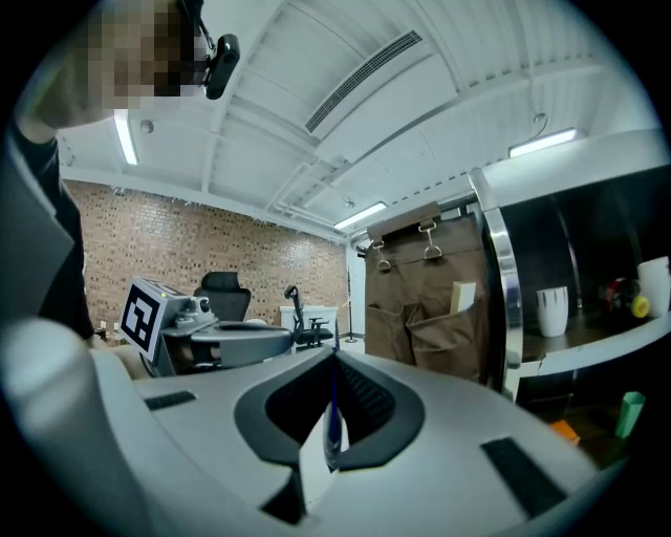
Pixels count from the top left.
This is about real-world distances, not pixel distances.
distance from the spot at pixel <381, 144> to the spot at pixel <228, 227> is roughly 273 centimetres
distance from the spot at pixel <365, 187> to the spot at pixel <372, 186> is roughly 14 centimetres
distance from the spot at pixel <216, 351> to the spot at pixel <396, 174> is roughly 310 centimetres
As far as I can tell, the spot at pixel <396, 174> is 242 centimetres from the camera.
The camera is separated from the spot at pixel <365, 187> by 276 centimetres.
